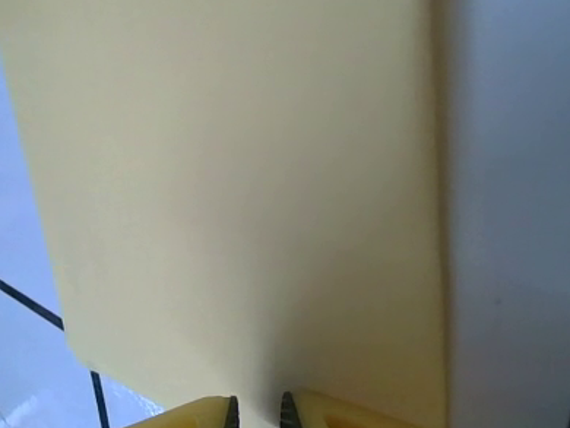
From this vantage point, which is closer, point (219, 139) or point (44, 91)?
point (219, 139)

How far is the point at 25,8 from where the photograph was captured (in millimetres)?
102

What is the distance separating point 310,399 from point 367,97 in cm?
4.5

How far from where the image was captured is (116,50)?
89 mm

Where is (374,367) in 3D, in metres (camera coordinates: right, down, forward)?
(0.012, 0.021, 0.079)

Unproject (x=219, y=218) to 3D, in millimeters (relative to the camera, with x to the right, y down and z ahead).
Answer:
(-10, 1, 88)

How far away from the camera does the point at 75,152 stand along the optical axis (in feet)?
0.354

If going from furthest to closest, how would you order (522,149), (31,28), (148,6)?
(31,28) → (148,6) → (522,149)

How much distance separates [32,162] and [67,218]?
1.4 centimetres

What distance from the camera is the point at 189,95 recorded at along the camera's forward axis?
83 mm

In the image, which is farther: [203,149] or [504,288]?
[203,149]

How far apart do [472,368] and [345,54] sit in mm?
40

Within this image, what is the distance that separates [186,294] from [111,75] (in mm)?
39

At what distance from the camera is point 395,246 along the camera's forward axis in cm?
7.0

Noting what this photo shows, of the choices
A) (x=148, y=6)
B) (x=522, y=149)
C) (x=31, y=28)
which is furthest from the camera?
(x=31, y=28)

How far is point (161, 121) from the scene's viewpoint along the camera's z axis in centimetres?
8.8

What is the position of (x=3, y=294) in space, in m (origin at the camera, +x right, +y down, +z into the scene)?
(-0.080, 0.023, 0.158)

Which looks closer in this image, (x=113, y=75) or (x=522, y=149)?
(x=522, y=149)

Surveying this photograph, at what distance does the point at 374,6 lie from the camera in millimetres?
62

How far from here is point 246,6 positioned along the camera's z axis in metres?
0.071

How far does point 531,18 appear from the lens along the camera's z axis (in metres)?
0.053

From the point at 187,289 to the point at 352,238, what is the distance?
0.126ft

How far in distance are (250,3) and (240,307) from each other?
0.047 m
